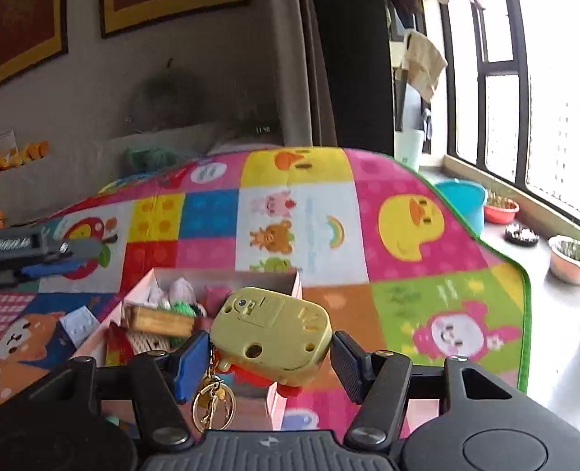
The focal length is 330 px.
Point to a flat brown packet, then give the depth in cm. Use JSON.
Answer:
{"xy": [158, 321], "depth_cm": 28.8}

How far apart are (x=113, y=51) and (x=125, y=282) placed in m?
1.29

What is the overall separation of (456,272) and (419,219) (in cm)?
11.4

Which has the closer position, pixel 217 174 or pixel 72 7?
pixel 217 174

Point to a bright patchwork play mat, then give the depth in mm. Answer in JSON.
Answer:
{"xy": [309, 233], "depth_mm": 534}

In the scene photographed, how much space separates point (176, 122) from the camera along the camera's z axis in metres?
1.25

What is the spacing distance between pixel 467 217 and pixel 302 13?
846 mm

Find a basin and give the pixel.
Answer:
(460,203)

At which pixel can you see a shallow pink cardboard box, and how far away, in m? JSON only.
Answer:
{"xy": [291, 280], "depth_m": 0.392}

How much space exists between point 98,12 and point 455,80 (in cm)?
345.0

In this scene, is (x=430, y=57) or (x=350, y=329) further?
(x=430, y=57)

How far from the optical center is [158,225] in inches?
21.98

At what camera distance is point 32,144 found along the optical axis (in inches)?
50.63

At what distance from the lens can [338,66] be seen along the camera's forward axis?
3.147 feet

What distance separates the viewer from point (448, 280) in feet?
1.49

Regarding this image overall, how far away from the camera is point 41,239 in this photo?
0.18m

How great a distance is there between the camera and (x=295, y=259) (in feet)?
1.70

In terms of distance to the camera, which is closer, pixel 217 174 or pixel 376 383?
pixel 376 383

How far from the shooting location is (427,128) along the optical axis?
11.260ft

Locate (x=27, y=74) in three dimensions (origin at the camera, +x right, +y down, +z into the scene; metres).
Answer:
(-1.370, -0.901, 1.227)

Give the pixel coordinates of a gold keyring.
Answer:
[213,409]

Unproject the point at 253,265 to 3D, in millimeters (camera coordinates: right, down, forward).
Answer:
(-57, 46, 517)

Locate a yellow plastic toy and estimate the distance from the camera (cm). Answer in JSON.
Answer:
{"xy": [273, 336], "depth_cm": 12.3}
